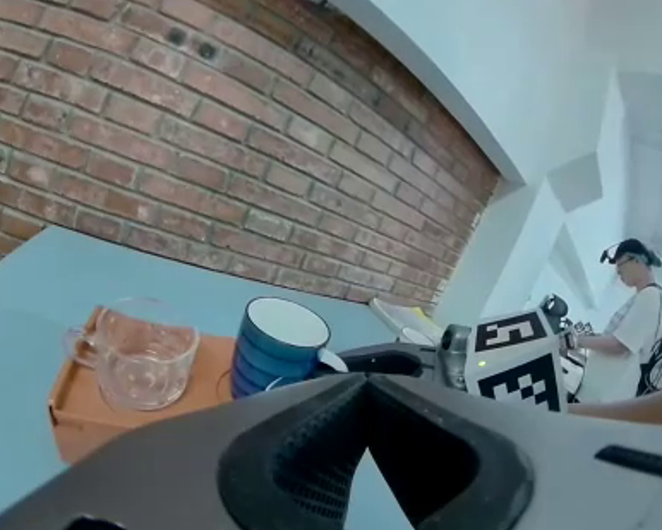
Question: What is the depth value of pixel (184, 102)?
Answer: 43.0cm.

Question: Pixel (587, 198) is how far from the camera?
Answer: 80.4cm.

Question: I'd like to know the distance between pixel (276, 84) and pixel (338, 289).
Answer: 55.8cm.

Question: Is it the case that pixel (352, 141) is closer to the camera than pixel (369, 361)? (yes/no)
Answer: No.

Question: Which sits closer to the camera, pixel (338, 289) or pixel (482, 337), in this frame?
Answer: Pixel (482, 337).

